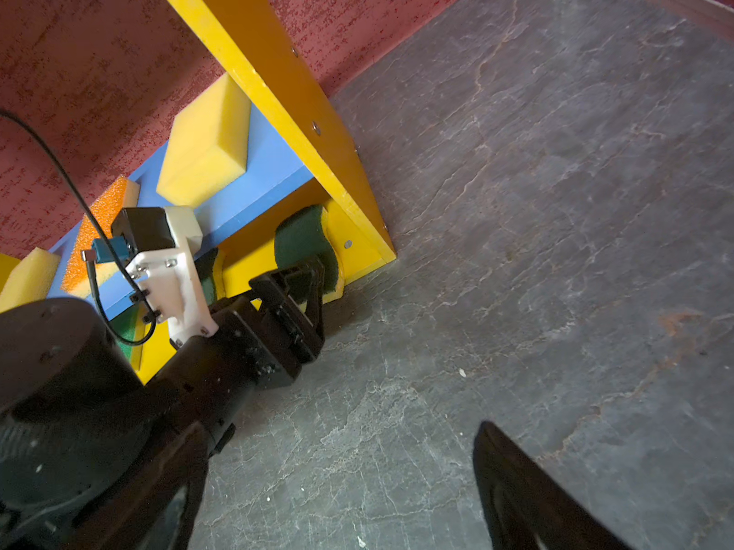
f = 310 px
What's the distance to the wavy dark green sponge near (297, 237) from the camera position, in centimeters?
34 cm

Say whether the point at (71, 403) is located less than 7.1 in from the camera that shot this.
yes

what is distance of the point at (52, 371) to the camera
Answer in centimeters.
10 cm

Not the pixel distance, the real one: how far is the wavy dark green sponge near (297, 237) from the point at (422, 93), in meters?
0.23 m

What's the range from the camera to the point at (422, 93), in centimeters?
39 cm

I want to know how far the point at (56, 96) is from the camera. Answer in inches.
16 in

